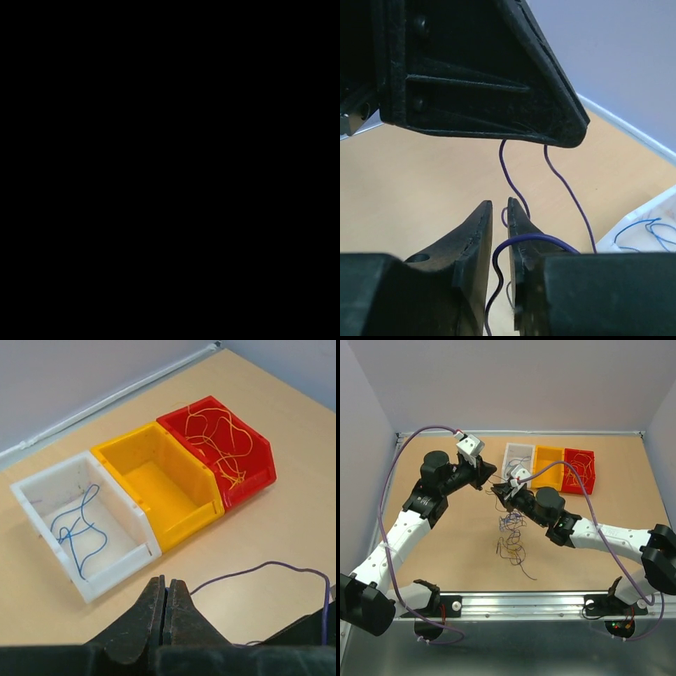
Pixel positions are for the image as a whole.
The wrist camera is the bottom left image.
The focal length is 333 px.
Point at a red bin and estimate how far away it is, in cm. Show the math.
Pixel: (247, 485)
Opposite edges: (191, 403), (259, 491)
Size in the image = √((259 − 191)² + (491 − 403)²) = 111 px
Actual size ≈ 18.4 cm
Distance = focal length × actual size / size in the image = 333 × 18.4 / 111 = 55.2 cm
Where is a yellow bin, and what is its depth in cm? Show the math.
Pixel: (187, 523)
Opposite edges: (130, 432), (200, 529)
Size in the image = √((200 − 130)² + (529 − 432)²) = 120 px
Actual size ≈ 18.1 cm
Distance = focal length × actual size / size in the image = 333 × 18.1 / 120 = 50.2 cm
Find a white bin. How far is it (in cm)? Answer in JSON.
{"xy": [119, 572], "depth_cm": 43.0}
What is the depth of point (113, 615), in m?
0.437
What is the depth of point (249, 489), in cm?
52.5
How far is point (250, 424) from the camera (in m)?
0.660
